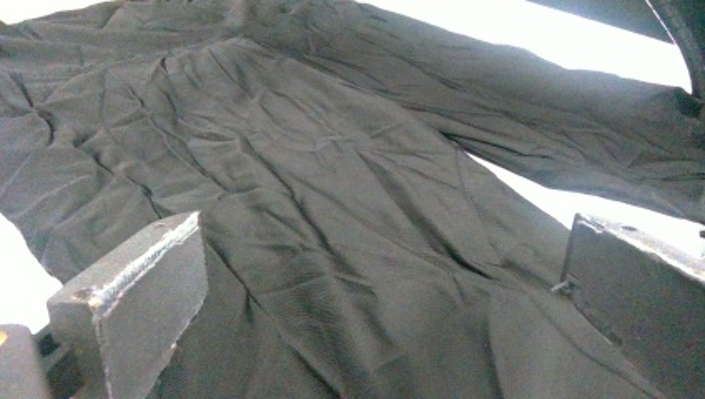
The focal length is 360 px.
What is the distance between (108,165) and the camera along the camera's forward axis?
184 millimetres

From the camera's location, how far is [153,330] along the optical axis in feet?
0.202

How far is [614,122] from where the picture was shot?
0.949 ft

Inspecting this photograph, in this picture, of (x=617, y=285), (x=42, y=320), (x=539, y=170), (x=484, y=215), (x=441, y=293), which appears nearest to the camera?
(x=617, y=285)

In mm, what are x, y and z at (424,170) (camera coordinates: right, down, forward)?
(42, -17, 210)

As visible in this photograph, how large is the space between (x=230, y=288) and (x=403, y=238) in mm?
82

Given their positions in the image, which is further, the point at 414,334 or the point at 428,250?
the point at 428,250

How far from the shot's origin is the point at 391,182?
0.202 metres

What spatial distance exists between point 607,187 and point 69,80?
0.356 metres

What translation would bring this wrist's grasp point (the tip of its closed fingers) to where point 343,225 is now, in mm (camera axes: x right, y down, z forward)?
(-14, 5, 66)

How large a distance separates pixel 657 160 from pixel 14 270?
0.379m

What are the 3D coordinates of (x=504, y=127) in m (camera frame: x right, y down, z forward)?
(0.109, -0.052, 0.259)

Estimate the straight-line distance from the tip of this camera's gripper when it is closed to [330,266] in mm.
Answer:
57

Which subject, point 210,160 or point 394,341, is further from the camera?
point 210,160

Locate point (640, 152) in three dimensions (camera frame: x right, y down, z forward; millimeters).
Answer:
(213, -35, 265)

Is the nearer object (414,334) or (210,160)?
(414,334)

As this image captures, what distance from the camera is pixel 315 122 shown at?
23.2 cm

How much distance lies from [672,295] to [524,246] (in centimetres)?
12.3

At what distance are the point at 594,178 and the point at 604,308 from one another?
0.632 feet

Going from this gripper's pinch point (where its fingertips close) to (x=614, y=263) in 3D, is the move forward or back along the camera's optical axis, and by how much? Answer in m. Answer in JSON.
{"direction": "back", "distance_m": 0.040}

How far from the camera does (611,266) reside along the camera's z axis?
74mm

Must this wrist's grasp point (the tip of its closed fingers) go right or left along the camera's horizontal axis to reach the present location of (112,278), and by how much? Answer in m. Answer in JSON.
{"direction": "left", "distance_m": 0.046}

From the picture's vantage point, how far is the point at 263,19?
1.057 feet

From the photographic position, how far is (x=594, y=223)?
0.078 m

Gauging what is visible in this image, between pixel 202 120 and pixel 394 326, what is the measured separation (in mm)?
165

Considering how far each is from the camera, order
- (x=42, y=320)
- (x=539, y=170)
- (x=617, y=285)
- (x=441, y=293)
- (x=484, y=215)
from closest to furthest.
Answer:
(x=617, y=285) < (x=42, y=320) < (x=441, y=293) < (x=484, y=215) < (x=539, y=170)

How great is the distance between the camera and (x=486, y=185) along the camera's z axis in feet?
0.684
